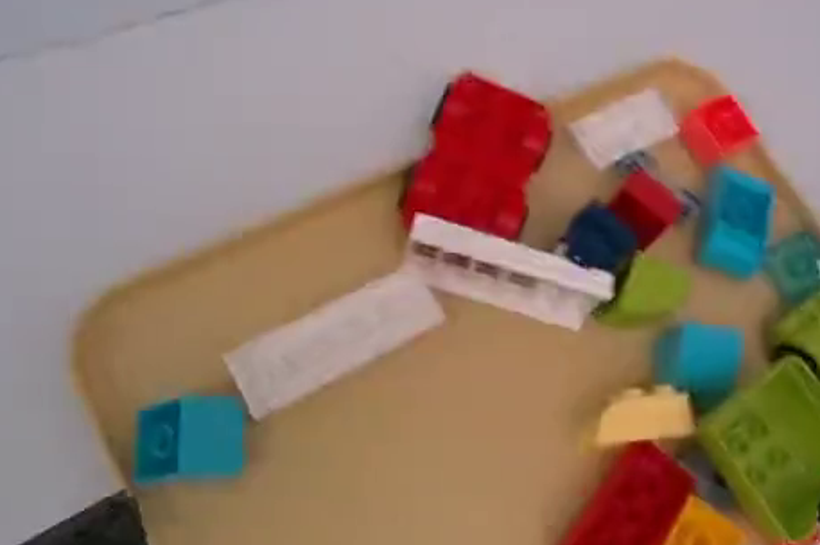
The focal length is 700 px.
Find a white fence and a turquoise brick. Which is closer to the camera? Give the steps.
White fence: pixel (510, 273), depth ≈ 33.8 cm
Turquoise brick: pixel (201, 441), depth ≈ 28.2 cm
Depths: 28.2 < 33.8
Answer: turquoise brick
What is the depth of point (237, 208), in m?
0.35
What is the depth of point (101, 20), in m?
0.36
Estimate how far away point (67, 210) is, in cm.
33.0
